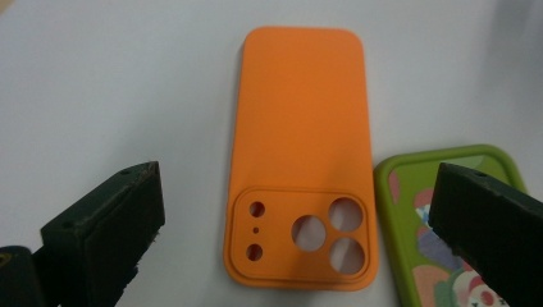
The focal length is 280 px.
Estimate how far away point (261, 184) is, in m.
0.142
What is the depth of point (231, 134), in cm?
16.4
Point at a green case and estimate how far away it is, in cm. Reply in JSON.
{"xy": [406, 233], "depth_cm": 13.5}
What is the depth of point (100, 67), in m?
0.179
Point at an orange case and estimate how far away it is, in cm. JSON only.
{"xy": [301, 154], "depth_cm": 14.8}
